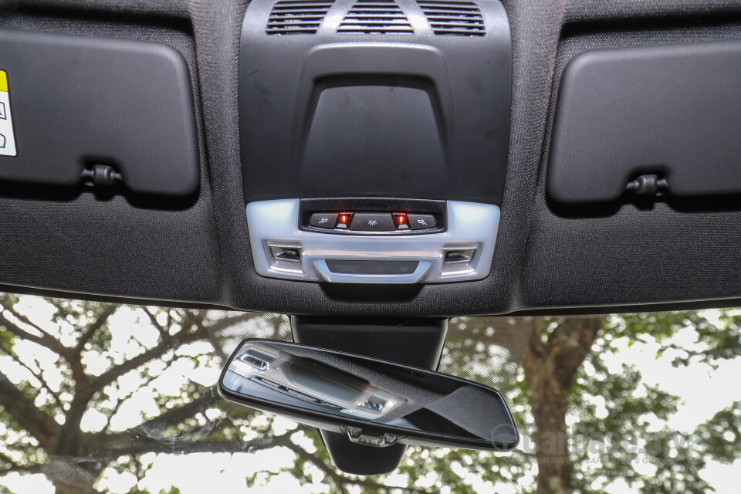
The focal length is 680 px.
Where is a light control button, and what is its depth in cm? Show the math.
Position in the image: (373, 222)
Edges: (350, 223), (395, 225)
Size in the image = sqrt((395 - 350)**2 + (225 - 223)**2) = 45 px
True size ~ 3.4 cm
Depth = focal length * true size / size in the image = 680 * 3.4 / 45 = 51.4 cm
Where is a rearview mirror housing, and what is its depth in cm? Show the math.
Position in the image: (368, 397)
Edges: (225, 369), (516, 429)
Size in the image = sqrt((516 - 225)**2 + (429 - 369)**2) = 297 px
True size ~ 23.7 cm
Depth = focal length * true size / size in the image = 680 * 23.7 / 297 = 54.3 cm
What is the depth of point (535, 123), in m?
0.506
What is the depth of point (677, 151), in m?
0.506
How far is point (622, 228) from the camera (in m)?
0.538
